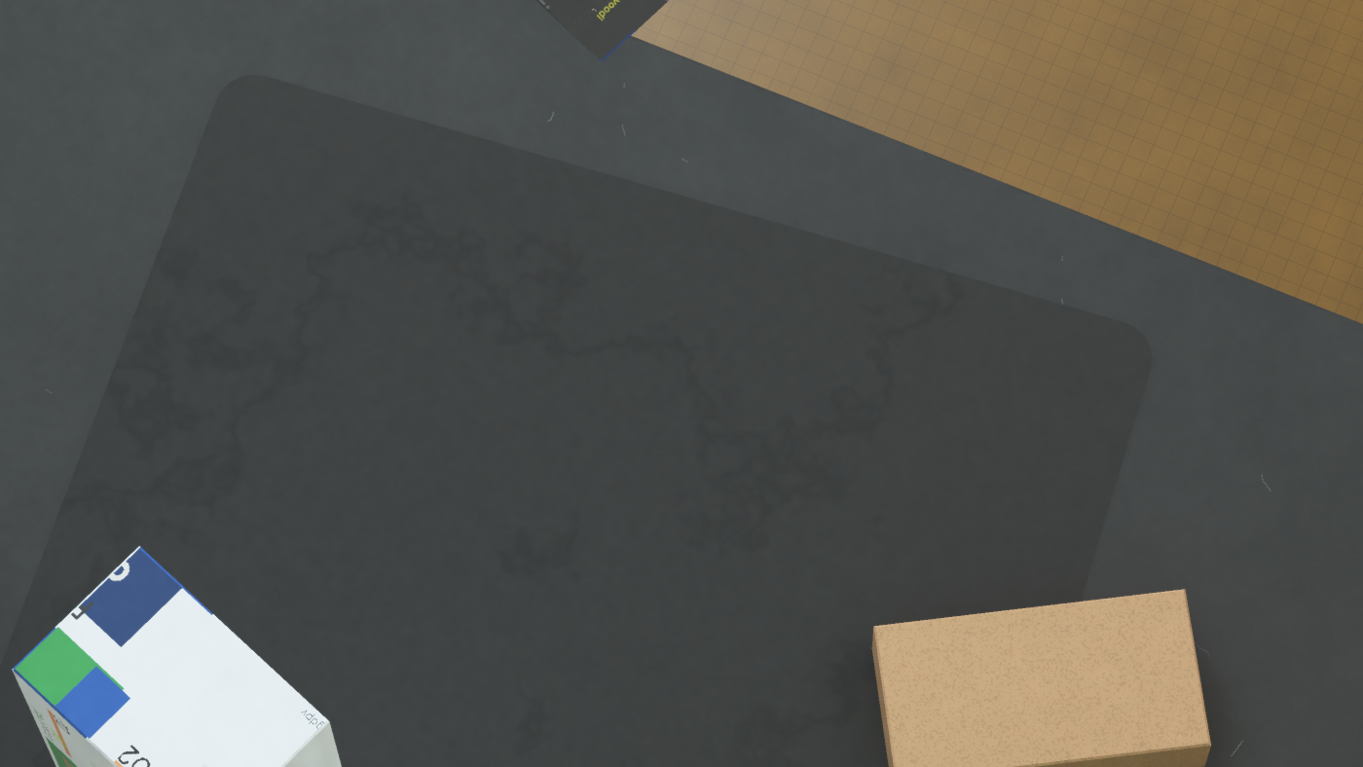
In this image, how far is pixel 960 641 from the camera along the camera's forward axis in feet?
6.047

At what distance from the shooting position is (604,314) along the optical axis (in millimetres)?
1922

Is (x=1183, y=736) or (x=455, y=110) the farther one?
(x=455, y=110)

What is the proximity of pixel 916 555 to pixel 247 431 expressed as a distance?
0.262 metres

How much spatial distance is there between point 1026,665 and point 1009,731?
2.7cm

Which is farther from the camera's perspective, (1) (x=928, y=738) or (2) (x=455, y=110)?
(2) (x=455, y=110)

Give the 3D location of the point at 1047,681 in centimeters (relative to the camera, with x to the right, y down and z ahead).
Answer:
(13.6, 11.1, 183.7)

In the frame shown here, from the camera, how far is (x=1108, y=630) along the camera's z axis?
6.050 ft

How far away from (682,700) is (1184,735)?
189 millimetres

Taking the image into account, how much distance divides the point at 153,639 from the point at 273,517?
19.4 centimetres

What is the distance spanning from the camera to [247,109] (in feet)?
6.415

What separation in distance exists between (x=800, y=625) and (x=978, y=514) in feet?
0.267

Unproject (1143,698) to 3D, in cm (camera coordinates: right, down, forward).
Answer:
(17.1, 11.7, 183.4)

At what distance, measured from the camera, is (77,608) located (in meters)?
1.711

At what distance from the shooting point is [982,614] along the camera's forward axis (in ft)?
6.059

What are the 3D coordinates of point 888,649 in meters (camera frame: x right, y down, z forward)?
(0.077, 0.099, 1.842)

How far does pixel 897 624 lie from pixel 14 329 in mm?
366

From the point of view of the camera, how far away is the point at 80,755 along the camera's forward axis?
5.705 ft

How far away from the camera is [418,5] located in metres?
1.971

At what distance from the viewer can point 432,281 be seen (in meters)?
1.928
